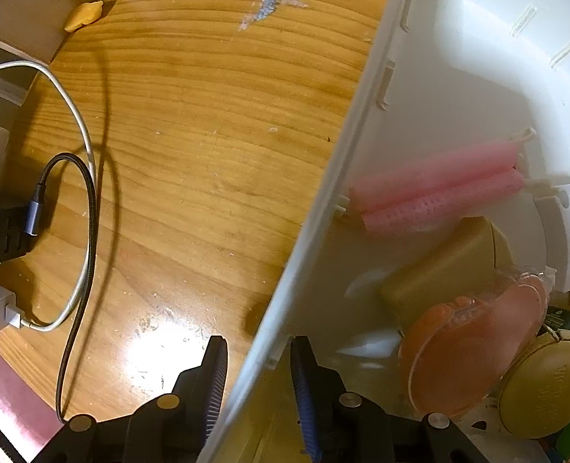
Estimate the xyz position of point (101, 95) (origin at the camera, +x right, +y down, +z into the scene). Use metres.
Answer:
(-0.209, -0.171, 0.273)

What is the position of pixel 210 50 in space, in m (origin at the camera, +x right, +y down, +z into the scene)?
(-0.071, -0.195, 0.262)

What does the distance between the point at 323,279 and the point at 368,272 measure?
0.122 feet

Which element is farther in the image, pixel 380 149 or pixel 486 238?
pixel 380 149

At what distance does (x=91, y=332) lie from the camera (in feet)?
0.864

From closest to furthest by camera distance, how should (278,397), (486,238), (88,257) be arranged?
(486,238) < (278,397) < (88,257)

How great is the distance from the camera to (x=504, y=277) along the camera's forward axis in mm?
176

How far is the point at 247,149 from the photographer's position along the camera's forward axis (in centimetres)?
25.5

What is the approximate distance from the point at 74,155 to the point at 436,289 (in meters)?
0.361

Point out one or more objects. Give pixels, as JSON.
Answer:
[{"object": "white plastic bin", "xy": [350, 151]}]

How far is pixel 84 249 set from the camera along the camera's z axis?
10.54 inches

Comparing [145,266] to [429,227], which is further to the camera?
[145,266]

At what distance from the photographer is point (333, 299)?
0.232 meters

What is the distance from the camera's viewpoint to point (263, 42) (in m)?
0.258

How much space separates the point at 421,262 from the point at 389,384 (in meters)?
0.109

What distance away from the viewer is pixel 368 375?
22.5 cm

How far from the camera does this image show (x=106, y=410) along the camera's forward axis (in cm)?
26.0

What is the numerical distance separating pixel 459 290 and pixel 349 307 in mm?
91
